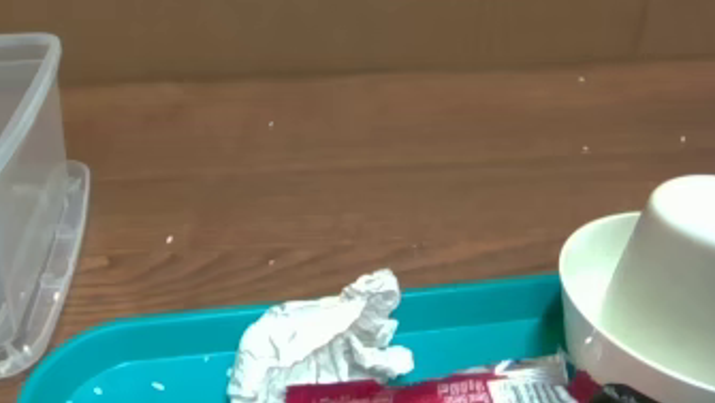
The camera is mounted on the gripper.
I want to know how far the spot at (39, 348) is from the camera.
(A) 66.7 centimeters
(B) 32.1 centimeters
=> B
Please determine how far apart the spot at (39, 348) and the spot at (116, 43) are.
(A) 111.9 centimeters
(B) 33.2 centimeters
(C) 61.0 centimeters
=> B
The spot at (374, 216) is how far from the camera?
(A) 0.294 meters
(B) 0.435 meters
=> B
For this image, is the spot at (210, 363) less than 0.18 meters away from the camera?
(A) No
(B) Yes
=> A
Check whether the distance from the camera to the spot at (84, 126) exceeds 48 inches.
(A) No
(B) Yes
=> A
